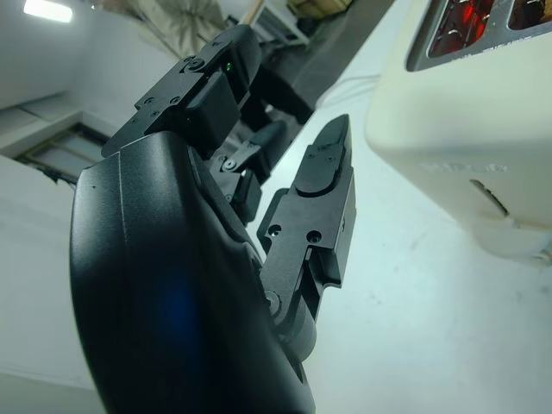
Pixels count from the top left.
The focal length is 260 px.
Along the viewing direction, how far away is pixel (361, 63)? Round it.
approximately 16in
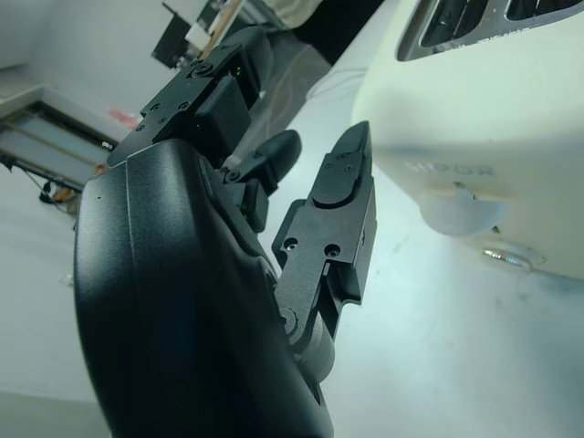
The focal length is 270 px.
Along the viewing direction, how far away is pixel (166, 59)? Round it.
approximately 82in
